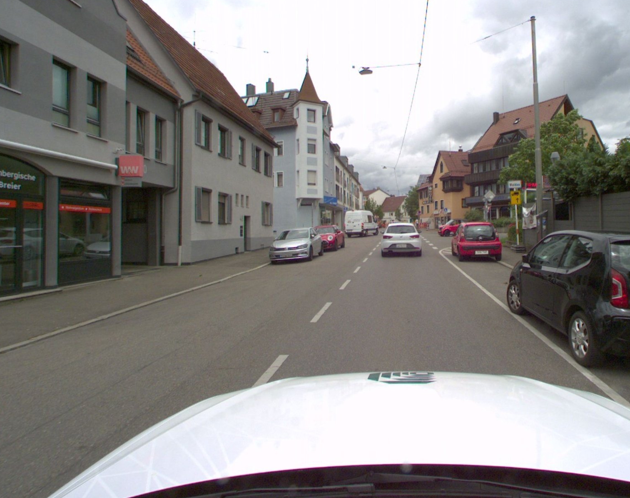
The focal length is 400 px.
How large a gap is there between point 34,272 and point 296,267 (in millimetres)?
7086

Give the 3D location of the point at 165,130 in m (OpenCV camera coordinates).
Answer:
(-5.54, -4.56, 16.78)

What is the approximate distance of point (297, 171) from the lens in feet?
133

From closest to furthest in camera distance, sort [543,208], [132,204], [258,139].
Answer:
[543,208], [132,204], [258,139]

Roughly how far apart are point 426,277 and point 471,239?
14.8 feet

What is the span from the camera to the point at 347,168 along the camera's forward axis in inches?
2809

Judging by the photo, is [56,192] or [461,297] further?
[56,192]

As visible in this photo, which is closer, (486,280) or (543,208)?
(486,280)

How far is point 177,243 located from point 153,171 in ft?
9.66

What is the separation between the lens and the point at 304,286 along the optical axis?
33.2ft

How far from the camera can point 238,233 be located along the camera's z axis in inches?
870

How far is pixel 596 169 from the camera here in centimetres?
944

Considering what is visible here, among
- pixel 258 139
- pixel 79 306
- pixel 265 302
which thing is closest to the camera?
pixel 265 302

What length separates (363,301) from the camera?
775cm

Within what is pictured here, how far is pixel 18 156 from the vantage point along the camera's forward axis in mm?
10297

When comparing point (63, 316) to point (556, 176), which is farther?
point (556, 176)

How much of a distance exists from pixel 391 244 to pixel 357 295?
8.12m

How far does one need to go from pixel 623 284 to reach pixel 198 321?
611cm

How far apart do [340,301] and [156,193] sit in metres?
11.8

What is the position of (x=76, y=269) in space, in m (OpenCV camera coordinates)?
(-6.01, 0.45, 12.11)

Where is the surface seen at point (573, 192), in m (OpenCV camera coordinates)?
(8.01, -1.68, 11.13)

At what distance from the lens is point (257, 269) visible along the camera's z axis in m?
16.2

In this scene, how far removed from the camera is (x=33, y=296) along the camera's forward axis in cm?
1063
